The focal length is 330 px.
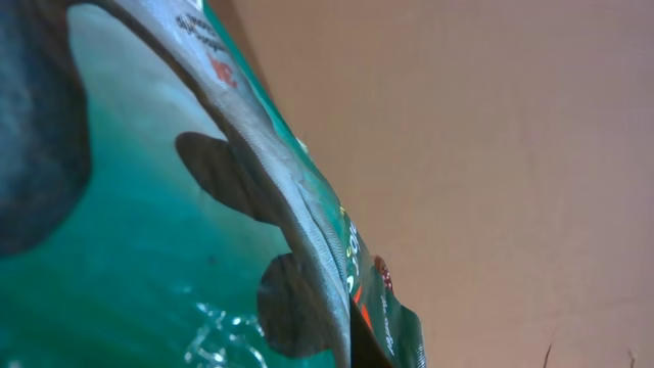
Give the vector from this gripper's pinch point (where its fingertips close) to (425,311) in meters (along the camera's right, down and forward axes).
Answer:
(0.151, 0.155, 0.395)

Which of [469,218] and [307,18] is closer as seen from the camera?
[307,18]

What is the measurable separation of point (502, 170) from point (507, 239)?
9.7cm

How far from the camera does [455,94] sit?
1.245 feet

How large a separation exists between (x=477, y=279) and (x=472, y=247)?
0.051m

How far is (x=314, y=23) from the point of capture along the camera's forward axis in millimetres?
378

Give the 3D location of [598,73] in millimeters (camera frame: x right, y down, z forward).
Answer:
(290, -116, 347)

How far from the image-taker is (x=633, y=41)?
0.332 m

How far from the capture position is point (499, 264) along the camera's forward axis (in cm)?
44.2

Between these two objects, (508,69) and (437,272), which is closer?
(508,69)

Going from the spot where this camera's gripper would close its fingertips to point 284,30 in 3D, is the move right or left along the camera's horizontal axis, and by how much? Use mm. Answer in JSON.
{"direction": "left", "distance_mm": 46}

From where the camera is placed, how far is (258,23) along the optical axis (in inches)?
15.30

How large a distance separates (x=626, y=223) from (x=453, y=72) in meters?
0.281

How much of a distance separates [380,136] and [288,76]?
13.5 cm

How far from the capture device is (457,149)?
0.400 m

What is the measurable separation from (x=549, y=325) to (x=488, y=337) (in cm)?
8.2

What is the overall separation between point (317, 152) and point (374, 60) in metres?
0.132

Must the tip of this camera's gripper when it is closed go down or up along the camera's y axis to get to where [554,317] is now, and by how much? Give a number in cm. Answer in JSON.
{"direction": "down", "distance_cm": 15.2}

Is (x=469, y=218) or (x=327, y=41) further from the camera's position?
(x=469, y=218)

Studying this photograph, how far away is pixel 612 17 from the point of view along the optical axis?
32.7 centimetres

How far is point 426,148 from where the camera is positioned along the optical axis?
407mm

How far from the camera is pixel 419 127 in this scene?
0.400 meters

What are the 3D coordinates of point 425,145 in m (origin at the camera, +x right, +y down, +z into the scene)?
(0.124, -0.046, 0.406)

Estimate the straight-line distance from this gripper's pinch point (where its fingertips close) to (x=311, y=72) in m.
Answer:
0.348

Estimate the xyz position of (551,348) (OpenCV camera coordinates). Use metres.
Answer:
(0.328, 0.238, 0.473)
